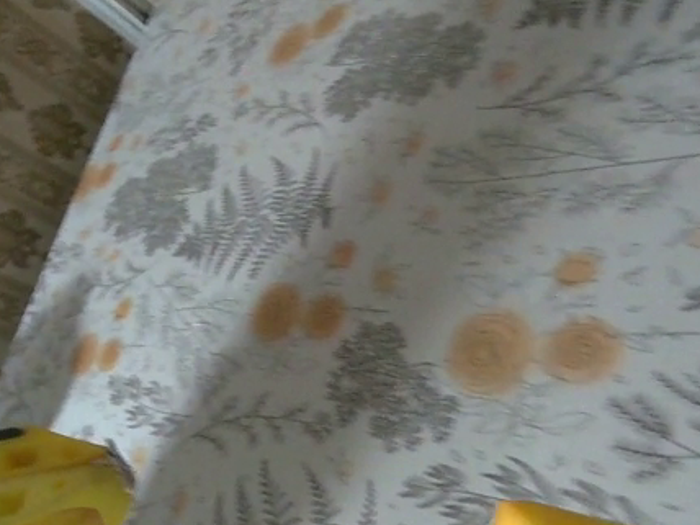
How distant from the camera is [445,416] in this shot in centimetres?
30.0

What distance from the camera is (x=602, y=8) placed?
0.347 meters

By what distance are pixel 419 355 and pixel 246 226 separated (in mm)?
186

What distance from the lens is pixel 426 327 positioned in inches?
12.91

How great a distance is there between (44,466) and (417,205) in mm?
249

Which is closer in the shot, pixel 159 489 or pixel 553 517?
pixel 553 517

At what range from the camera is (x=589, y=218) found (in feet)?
0.987

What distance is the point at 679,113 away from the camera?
29.8 cm

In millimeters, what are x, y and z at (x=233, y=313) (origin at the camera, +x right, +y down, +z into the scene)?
(-79, 34, 423)

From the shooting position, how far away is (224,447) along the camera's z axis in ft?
1.229

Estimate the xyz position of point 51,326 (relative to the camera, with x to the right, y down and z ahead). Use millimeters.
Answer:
(-279, 59, 571)

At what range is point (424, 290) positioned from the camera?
1.110 feet

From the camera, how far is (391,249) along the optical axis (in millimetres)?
364

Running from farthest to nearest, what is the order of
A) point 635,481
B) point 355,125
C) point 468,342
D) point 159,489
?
point 355,125, point 159,489, point 468,342, point 635,481

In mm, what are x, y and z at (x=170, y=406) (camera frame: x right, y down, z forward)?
(-122, 98, 421)

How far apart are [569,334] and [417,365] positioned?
74 mm

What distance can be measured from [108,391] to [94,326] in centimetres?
7.8

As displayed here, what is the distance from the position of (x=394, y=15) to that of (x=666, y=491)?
0.343 metres

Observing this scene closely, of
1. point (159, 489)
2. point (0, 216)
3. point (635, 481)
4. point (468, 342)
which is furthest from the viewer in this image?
point (0, 216)

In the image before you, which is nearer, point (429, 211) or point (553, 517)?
point (553, 517)

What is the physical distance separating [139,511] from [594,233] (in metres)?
0.316

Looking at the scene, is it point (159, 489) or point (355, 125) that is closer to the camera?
point (159, 489)

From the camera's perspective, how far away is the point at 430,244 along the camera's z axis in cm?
34.8
